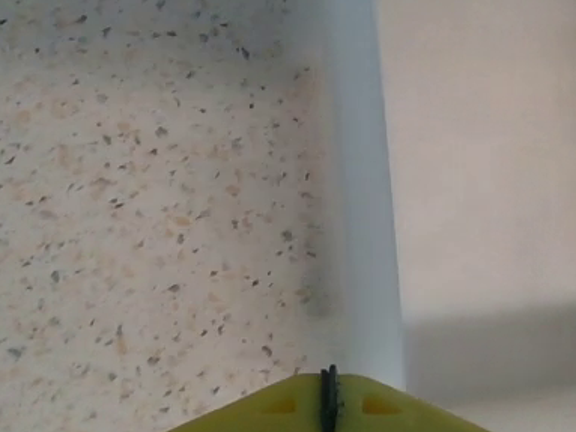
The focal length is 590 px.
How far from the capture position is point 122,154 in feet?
0.60

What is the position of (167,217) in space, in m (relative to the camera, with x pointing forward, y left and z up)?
(0.186, 0.037, 0.000)

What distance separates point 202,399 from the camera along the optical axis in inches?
7.42

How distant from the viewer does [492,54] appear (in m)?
0.19

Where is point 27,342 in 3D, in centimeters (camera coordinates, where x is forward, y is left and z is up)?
(18.4, 7.9, -3.8)

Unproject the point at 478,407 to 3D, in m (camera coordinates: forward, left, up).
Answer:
(0.197, -0.065, -0.065)

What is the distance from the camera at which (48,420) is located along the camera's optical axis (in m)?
0.18

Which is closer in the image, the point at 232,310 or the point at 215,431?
the point at 215,431

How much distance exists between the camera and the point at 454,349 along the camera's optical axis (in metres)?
0.20

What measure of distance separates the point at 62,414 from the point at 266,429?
13.6cm

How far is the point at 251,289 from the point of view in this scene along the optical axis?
0.19 meters

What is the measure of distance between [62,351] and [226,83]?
0.10 meters

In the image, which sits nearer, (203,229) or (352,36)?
(352,36)

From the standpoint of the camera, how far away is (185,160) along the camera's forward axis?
0.19 meters

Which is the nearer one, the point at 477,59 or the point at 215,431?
the point at 215,431

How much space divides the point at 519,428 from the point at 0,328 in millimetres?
172

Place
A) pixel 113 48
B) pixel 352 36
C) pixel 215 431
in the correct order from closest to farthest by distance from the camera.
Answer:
pixel 215 431, pixel 352 36, pixel 113 48

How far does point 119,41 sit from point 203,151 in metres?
0.04

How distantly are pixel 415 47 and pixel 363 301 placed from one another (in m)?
0.11

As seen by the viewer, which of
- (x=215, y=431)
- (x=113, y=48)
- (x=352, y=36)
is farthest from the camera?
(x=113, y=48)

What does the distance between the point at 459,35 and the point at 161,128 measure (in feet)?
0.34

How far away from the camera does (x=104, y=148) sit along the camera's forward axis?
0.602 feet

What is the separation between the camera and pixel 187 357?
18.8 centimetres
